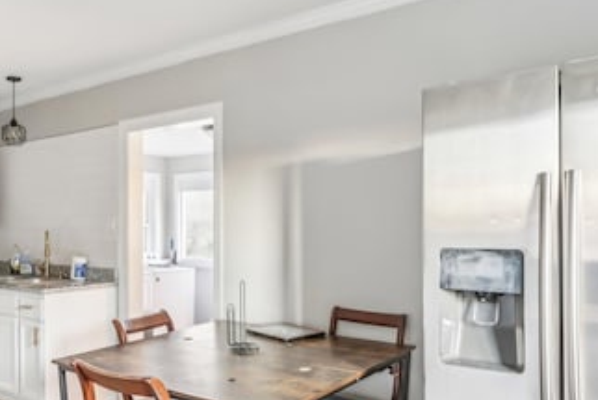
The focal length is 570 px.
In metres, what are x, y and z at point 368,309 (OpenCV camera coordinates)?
(0.35, 0.58, 3.02)

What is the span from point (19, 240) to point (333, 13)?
345 centimetres

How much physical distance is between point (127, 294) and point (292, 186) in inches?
65.6

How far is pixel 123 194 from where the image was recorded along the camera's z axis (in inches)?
162

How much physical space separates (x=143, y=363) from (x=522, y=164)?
1.61 m

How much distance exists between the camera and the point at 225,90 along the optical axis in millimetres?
3586

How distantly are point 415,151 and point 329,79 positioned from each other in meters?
0.65

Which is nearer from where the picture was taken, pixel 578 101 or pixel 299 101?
pixel 578 101

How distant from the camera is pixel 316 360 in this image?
8.14 ft

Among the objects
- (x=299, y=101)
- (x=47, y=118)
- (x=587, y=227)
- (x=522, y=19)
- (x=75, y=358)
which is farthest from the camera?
(x=47, y=118)

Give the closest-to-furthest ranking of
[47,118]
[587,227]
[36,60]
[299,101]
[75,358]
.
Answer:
[587,227], [75,358], [299,101], [36,60], [47,118]

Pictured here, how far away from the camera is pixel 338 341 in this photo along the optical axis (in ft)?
9.47

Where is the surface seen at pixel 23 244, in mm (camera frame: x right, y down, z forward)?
(-2491, 401, 4792)

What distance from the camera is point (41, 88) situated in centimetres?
462

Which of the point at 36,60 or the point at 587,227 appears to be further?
the point at 36,60

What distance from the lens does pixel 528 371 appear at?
1847 millimetres

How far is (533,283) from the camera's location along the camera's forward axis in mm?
1846

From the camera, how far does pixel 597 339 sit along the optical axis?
177 cm

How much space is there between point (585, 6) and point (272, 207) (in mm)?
1756

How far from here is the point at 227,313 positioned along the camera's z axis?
334 centimetres

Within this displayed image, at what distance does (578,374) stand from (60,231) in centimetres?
396

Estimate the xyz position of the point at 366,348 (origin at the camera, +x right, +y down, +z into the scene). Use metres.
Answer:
(0.31, 0.72, 2.72)
